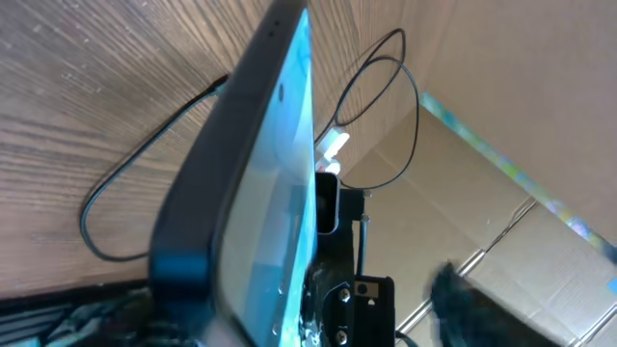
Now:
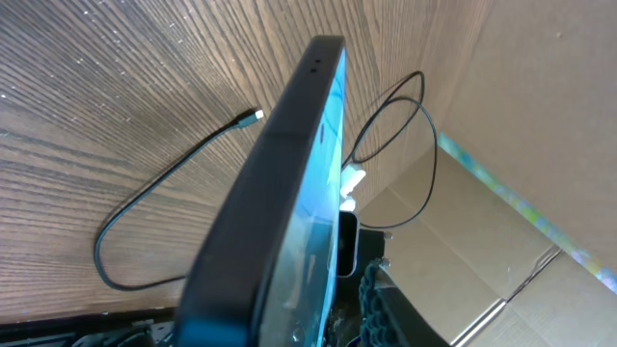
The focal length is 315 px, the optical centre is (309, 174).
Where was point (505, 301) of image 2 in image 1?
[484, 251]
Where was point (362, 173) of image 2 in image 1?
[346, 135]
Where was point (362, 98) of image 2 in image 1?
[342, 59]
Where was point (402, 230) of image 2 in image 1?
[386, 190]
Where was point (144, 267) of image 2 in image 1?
[133, 238]
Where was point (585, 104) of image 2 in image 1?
[563, 57]
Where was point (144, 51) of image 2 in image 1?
[106, 16]
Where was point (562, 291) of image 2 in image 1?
[536, 239]
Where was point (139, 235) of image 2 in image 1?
[124, 208]
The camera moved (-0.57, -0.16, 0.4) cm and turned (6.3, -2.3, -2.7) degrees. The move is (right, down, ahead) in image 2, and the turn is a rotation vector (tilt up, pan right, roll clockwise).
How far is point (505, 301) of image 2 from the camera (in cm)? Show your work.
Same point in image 1: (484, 251)
Lens distortion: small
Without the rotation = (484, 251) rotated by (-6.3, 2.3, 2.7) degrees = (503, 300)
Parallax in x = 503 - 505 = -2 px, too small to triangulate
Depth: about 84.7 cm
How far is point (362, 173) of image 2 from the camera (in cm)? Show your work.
Same point in image 1: (346, 135)
Lens distortion: small
Without the rotation = (346, 135) rotated by (-6.3, 2.3, 2.7) degrees = (360, 172)
Parallax in x = 360 - 362 = -2 px, too small to triangulate
Depth: about 62.4 cm
